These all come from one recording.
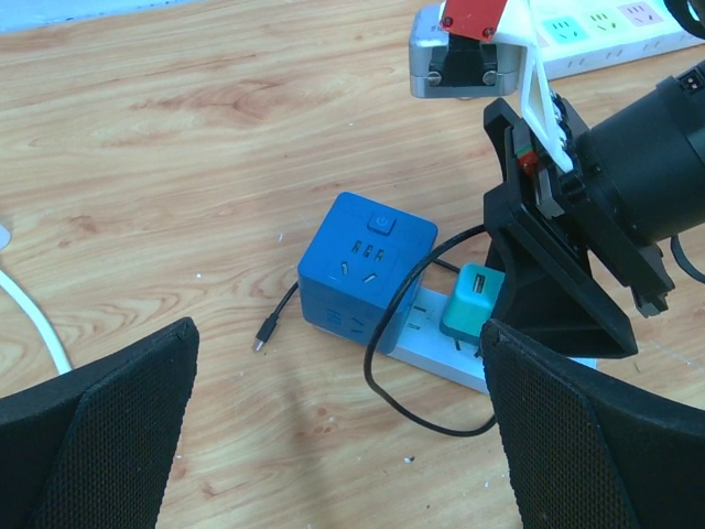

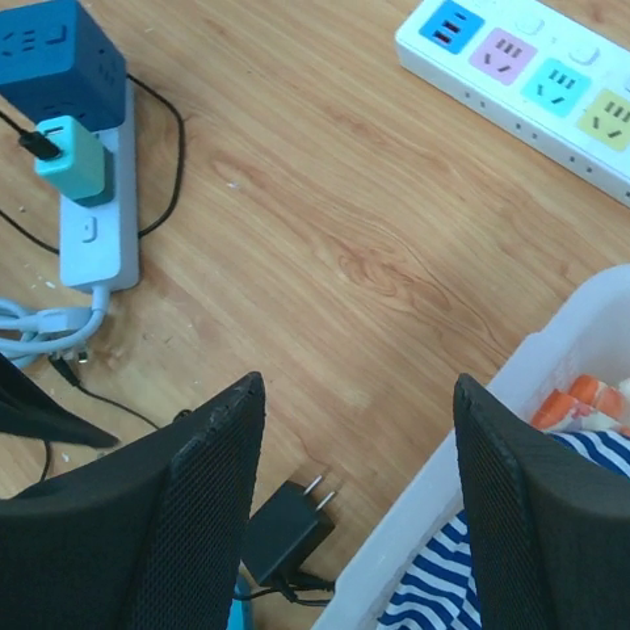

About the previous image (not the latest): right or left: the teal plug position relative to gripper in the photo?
right
